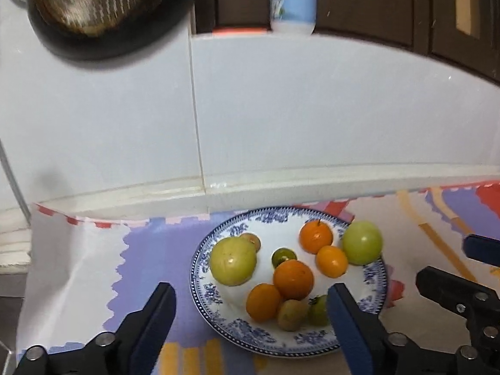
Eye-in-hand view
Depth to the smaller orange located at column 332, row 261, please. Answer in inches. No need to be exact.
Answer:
11 in
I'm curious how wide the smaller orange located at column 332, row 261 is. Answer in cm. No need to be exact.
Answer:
4 cm
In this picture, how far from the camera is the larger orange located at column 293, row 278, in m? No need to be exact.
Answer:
0.24 m
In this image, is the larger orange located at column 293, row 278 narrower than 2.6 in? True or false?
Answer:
True
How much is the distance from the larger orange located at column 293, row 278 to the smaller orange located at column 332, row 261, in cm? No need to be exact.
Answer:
6 cm
